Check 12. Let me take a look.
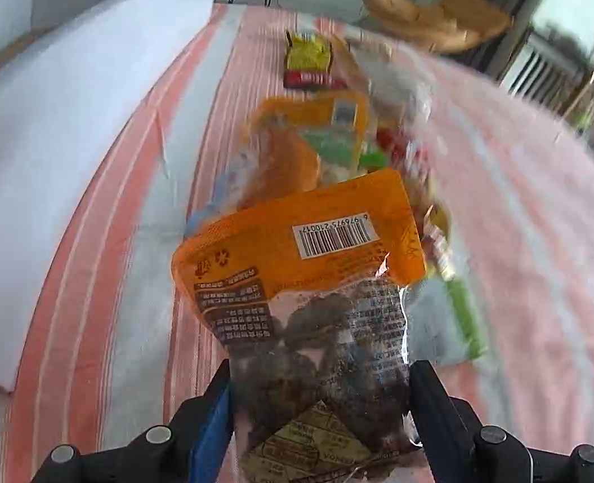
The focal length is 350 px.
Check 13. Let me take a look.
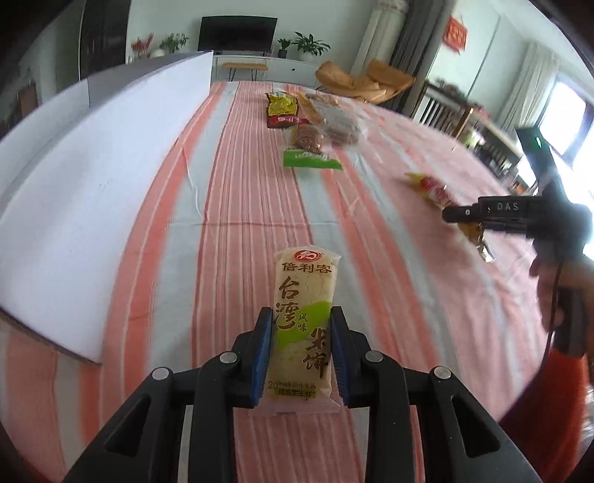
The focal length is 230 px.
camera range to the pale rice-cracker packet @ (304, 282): 12 centimetres
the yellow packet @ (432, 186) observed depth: 26 centimetres
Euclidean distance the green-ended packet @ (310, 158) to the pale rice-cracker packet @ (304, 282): 15 centimetres
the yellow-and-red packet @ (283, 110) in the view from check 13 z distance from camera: 31 centimetres
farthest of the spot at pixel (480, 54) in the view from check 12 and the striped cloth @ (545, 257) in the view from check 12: the spot at pixel (480, 54) in the view from check 12
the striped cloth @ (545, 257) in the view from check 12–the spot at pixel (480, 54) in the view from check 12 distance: 259 centimetres
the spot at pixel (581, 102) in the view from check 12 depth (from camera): 142 centimetres
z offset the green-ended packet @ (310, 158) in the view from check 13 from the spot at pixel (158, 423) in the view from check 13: 18 centimetres
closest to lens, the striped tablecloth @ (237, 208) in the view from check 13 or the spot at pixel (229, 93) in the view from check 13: the striped tablecloth @ (237, 208) in the view from check 13
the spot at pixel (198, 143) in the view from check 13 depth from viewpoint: 23 centimetres
